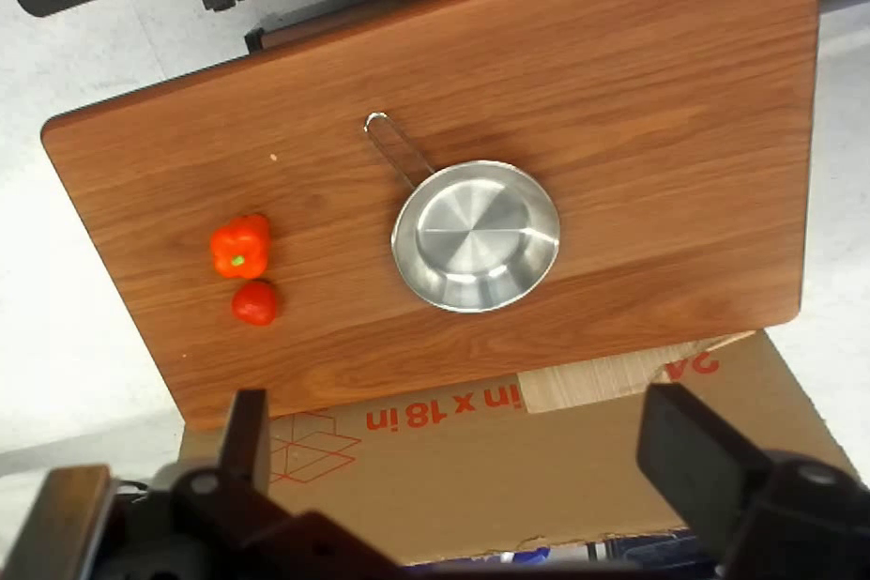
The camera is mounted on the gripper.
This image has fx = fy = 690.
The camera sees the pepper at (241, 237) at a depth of 0.547 m.
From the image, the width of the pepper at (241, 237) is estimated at 0.047 m.
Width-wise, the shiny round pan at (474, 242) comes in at 0.135 m.
